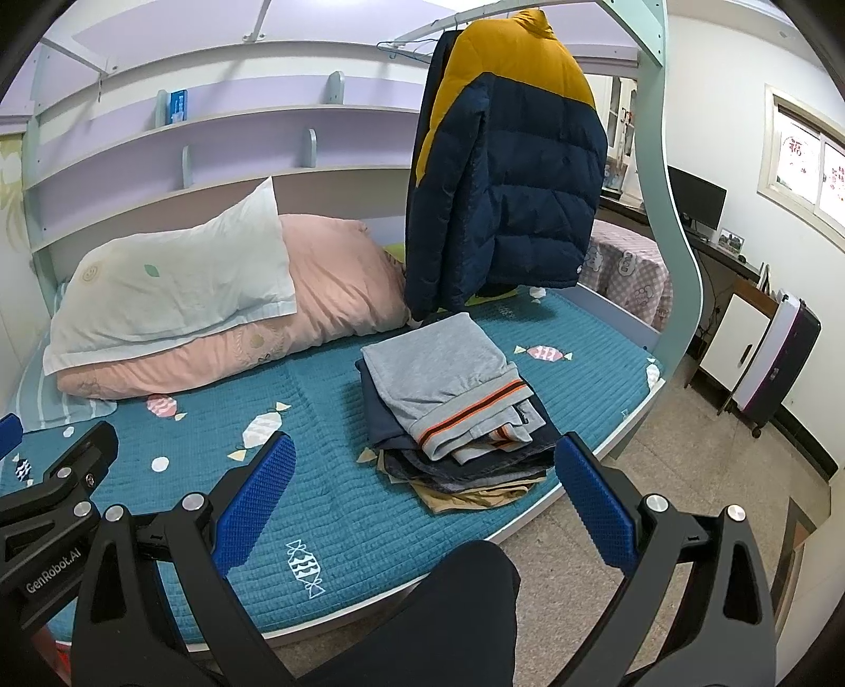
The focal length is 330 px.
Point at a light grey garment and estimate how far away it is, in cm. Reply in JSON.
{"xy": [441, 375], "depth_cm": 50.9}
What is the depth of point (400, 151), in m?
1.101
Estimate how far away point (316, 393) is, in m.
0.613
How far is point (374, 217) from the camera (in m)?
1.213
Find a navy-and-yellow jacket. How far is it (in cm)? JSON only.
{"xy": [515, 144], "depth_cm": 57.1}
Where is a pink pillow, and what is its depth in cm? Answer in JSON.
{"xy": [347, 285], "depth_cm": 69.0}
